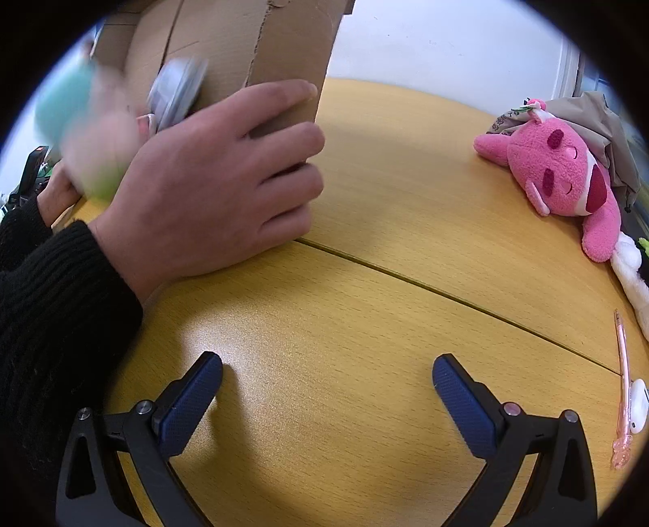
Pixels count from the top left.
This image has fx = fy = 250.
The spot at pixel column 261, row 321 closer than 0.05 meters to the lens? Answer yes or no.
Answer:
No
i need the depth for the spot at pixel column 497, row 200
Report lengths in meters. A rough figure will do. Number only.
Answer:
0.20
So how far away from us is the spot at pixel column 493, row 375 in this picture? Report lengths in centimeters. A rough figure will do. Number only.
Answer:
10
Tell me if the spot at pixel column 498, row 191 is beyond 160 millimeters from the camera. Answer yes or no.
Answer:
Yes
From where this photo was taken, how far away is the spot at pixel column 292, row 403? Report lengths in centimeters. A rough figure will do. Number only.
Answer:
10
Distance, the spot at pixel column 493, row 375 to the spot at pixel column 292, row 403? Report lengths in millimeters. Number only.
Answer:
104
